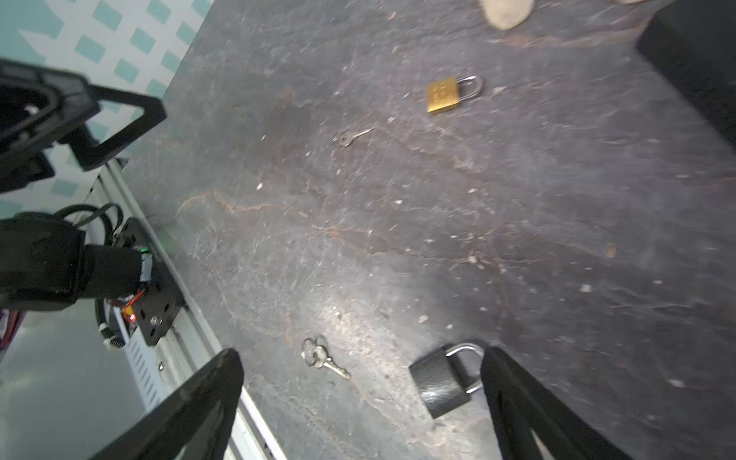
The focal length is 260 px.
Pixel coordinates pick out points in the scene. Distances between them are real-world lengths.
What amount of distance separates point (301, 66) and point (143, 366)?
0.400 meters

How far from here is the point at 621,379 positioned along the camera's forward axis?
0.141 m

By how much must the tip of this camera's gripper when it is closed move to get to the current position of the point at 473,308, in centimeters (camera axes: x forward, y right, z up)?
(8.5, 7.9, -0.7)

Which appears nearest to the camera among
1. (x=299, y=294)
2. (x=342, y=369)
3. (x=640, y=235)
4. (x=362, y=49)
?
(x=640, y=235)

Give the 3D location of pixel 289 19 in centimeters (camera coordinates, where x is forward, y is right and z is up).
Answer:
(34.6, -9.7, 25.2)

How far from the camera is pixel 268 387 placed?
0.782ft

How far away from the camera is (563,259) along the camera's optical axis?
0.163m

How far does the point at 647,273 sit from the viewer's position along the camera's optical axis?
145mm

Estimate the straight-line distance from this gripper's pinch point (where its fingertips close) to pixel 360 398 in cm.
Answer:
13.2

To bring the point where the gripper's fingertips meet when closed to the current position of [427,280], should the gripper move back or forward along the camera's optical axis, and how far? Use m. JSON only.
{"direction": "forward", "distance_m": 0.102}

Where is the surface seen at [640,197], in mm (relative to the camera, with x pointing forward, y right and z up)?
(153, 166, 13)

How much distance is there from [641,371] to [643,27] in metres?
0.200

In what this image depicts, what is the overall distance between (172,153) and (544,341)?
1.679 ft

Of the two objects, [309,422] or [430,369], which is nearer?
[430,369]

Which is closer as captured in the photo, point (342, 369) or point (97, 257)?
point (342, 369)

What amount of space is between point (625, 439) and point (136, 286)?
1.559 feet

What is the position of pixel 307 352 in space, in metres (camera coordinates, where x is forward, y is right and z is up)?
(0.228, -0.048, -0.109)

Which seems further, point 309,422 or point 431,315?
point 309,422

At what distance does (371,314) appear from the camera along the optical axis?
0.689 ft

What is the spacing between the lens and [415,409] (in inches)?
7.17

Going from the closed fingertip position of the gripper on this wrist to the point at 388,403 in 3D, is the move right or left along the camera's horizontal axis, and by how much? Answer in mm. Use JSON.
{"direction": "right", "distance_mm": 21}

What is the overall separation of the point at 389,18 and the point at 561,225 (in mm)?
245

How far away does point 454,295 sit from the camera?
0.610ft

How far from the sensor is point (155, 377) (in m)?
0.307

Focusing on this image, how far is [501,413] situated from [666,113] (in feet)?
0.644

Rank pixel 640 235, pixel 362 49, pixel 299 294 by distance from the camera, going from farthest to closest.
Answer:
1. pixel 362 49
2. pixel 299 294
3. pixel 640 235

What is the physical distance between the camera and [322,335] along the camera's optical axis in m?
0.225
